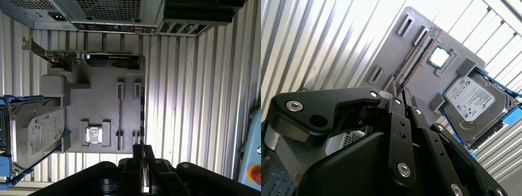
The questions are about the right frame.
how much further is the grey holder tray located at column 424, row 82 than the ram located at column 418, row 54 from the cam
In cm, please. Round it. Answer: 21
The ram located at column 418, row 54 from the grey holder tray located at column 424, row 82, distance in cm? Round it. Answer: 22
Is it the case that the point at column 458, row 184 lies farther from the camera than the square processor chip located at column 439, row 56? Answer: no
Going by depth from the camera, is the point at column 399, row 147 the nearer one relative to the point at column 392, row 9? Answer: yes
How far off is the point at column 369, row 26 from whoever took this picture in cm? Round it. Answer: 30
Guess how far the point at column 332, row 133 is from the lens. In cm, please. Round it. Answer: 9
